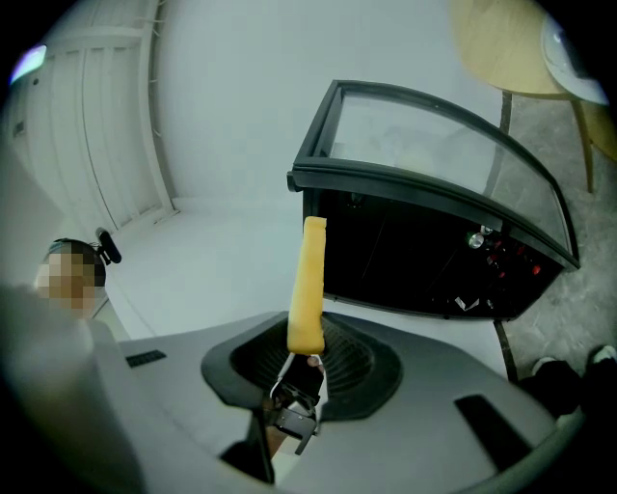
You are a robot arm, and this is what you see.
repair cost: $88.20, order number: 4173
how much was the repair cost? $88.20
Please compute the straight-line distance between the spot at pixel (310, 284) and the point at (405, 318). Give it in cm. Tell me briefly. About 46.7 cm.
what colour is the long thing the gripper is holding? yellow
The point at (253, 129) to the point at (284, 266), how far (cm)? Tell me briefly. Roughly 78.8 cm in a straight line.
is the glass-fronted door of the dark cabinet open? yes, the door is standing open.
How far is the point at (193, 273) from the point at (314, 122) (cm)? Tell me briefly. About 86.3 cm, straight-line.
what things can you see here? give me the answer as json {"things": ["gripper", "long block-like object", "dark cabinet with a glass door", "round wooden table", "person with a blurred face", "shoes", "wall", "floor"]}
